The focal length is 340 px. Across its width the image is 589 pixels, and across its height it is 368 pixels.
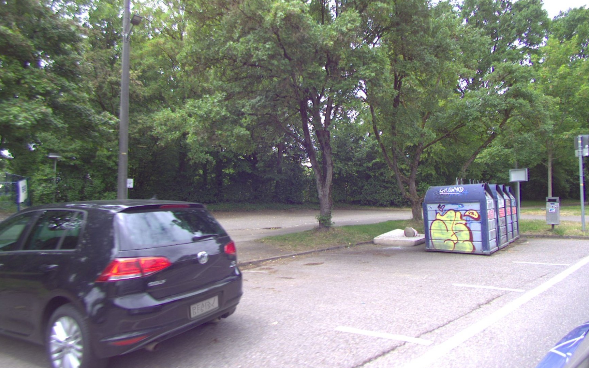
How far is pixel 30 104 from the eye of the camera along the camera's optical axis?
8.84 m

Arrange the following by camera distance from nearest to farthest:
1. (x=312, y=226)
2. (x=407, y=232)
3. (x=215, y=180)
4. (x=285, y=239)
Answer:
(x=285, y=239)
(x=407, y=232)
(x=312, y=226)
(x=215, y=180)

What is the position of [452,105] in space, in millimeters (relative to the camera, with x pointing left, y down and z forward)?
(-6392, -3044, 13749)

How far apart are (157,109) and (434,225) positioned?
18.8 m

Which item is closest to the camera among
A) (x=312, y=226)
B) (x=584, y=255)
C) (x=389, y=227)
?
(x=584, y=255)

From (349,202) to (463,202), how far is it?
2085 centimetres

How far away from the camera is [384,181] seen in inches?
1054

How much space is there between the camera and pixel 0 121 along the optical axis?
7.90 m

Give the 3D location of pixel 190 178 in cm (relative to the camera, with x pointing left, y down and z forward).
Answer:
(814, -44, 2645)

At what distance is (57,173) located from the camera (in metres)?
18.3

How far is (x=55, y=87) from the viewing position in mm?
9292

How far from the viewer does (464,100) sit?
13.0 metres

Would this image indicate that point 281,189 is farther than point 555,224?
Yes

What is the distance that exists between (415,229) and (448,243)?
8.57 feet

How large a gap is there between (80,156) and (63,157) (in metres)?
0.84

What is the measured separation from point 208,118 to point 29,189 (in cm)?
1653

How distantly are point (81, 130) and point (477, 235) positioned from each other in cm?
1258

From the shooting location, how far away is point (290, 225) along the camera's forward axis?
52.5ft

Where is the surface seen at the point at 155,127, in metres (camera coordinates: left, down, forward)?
(7.94, -3.11, 19.13)

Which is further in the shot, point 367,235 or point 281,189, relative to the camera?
point 281,189

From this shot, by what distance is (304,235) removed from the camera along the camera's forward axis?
10.9m

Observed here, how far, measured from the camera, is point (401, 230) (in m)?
12.0

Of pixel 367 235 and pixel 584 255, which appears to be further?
pixel 367 235
